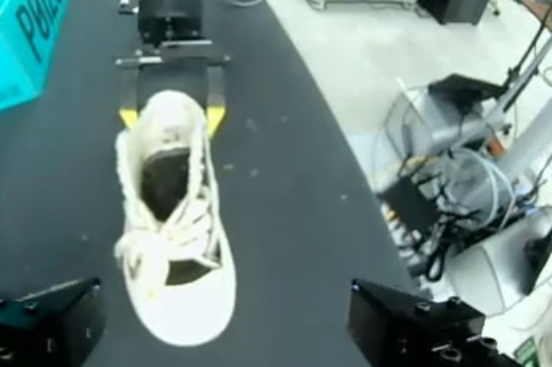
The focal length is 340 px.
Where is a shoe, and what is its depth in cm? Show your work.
Location: (174, 254)
Opposite edges: (125, 229), (218, 211)
Apparent span = √((218 − 125)² + (229 − 211)²) = 95 px
Actual span ≈ 7.6 cm
Depth = focal length × actual span / apparent span = 340 × 7.6 / 95 = 27.2 cm
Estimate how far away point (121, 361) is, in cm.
27.2
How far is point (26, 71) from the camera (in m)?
0.41
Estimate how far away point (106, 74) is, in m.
0.47
